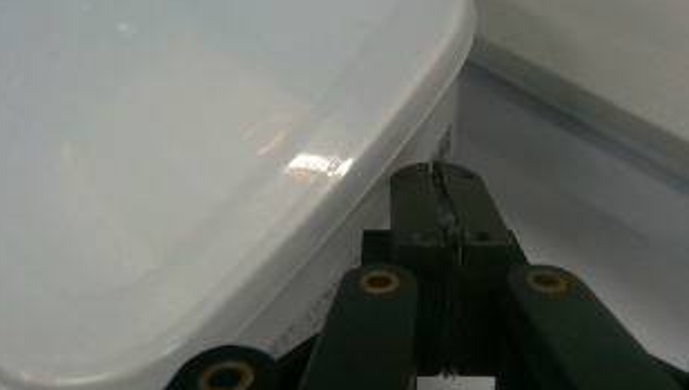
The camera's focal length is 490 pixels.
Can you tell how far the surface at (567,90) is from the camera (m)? That's 0.132 metres.
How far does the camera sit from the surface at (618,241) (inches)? Depth: 4.9 inches.
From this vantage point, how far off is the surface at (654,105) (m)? The camera is 0.122 metres from the surface at (654,105).
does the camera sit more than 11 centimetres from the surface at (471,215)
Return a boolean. False
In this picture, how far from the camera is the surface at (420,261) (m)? Somewhere near 0.078 metres.
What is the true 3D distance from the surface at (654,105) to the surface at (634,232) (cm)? Just about 3.5 centimetres.
